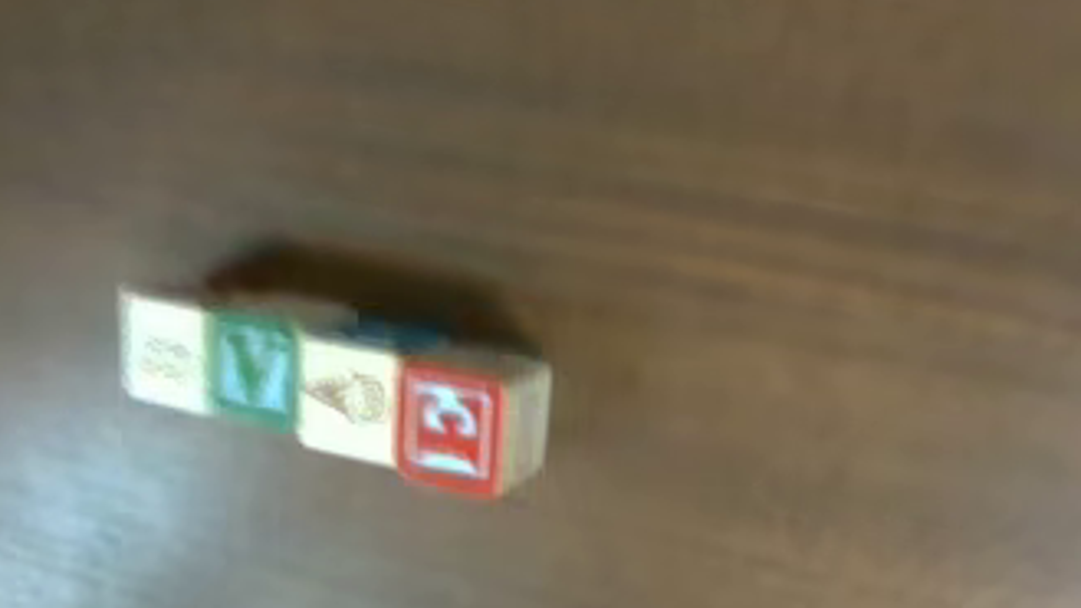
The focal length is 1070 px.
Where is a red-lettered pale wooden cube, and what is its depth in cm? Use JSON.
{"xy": [471, 389], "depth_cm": 25.8}
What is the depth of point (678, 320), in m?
0.268
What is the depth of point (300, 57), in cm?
29.6
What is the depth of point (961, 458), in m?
0.247
